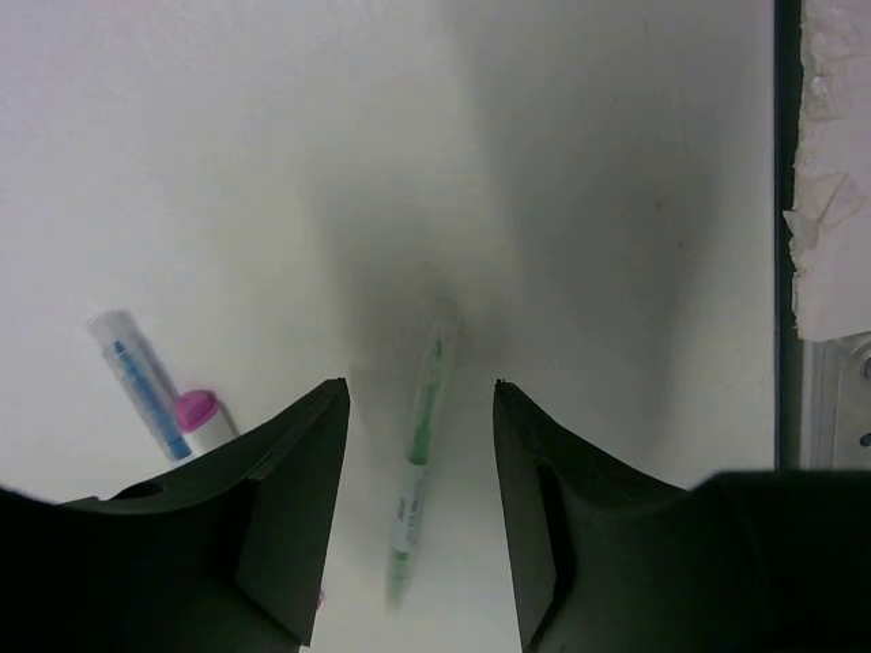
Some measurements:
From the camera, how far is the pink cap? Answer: 0.165 m, roughly.
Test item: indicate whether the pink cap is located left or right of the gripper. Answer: For the pink cap, it's left.
